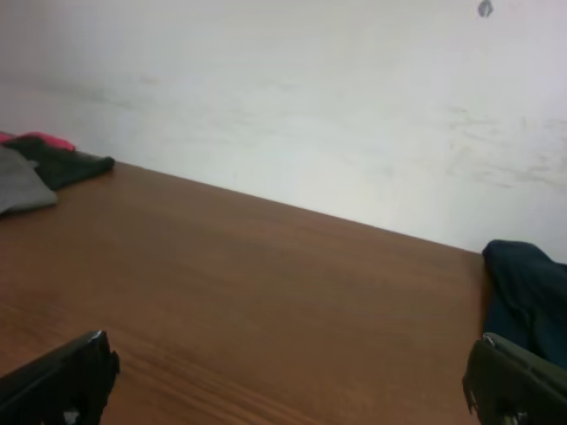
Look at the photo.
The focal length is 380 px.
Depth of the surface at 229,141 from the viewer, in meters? The depth is 0.683 meters.
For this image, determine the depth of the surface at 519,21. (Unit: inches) Close to 18.5 inches.
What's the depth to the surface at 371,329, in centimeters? Maybe 40.3 centimeters.
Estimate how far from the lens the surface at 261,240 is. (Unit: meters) The depth is 0.554 meters.
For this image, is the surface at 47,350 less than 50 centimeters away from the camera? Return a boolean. True
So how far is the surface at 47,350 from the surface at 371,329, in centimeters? I get 30.6 centimeters.
